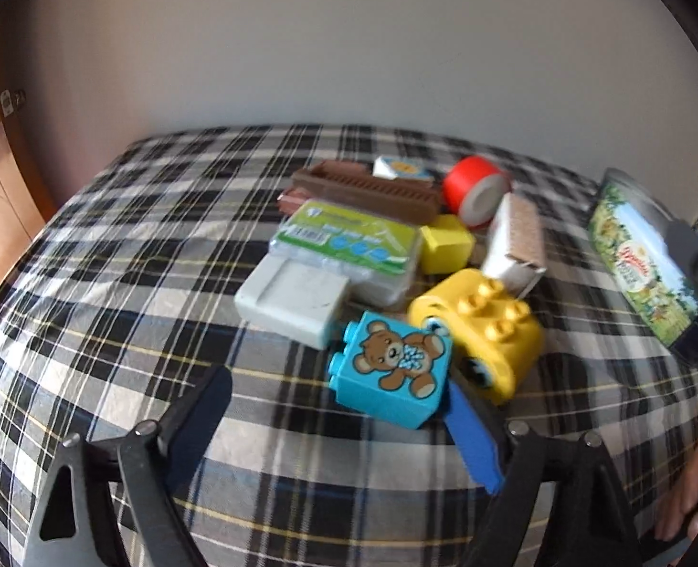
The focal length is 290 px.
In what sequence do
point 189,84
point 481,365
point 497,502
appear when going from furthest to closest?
point 189,84 → point 481,365 → point 497,502

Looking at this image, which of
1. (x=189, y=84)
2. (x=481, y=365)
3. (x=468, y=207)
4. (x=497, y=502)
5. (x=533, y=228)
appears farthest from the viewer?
(x=189, y=84)

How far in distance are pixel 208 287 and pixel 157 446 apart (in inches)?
4.60

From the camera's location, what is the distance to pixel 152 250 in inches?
7.05

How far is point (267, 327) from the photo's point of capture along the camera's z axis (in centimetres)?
13.6

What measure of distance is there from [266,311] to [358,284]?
0.155ft

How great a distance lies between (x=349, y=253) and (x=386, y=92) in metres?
0.30

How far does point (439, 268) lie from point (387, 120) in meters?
0.28

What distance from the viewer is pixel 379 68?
299 millimetres

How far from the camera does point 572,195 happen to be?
11.54 inches

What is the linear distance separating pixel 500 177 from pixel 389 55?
24.3 cm

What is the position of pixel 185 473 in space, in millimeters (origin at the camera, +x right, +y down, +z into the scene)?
(-44, 53, 59)

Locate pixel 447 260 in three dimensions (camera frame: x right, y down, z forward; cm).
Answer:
(5.9, -1.4, 16.9)

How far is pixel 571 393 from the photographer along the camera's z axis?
122 millimetres

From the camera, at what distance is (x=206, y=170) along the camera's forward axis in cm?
26.1

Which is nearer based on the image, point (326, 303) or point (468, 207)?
point (326, 303)

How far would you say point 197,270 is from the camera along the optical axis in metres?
0.17

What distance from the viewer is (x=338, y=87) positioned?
0.32 m

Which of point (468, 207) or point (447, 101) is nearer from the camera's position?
point (468, 207)

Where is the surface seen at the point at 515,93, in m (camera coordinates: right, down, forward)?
(0.238, -0.265, 0.294)

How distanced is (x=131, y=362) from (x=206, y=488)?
0.263ft

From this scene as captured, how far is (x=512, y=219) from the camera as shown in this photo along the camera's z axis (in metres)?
0.15
